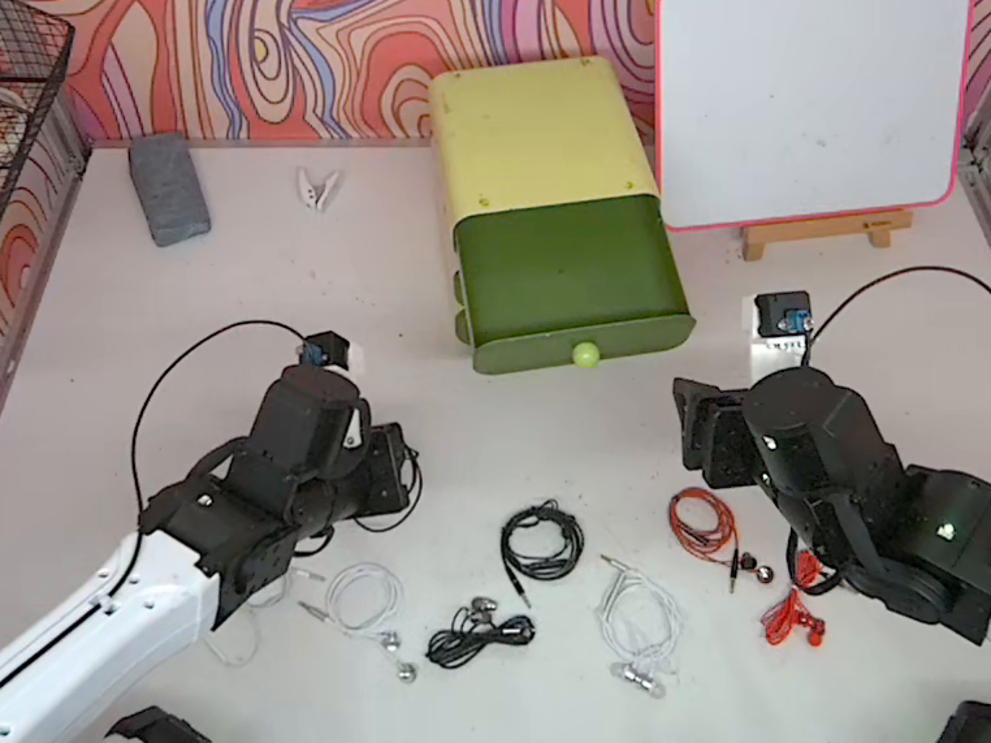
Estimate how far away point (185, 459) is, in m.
0.64
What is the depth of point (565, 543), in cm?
88.7
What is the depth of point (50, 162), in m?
1.22
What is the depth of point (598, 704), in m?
0.82
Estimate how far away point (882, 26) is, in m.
1.02
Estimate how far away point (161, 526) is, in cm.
57.5
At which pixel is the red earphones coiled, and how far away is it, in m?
(701, 522), 0.910 m
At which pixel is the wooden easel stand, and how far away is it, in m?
(879, 228), 1.090 m
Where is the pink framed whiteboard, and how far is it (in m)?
(783, 93), 1.022 m
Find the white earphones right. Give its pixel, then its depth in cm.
(643, 621), 85.4 cm
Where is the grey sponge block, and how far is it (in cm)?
(167, 173), 116.1 cm
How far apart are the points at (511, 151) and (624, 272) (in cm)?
15.9
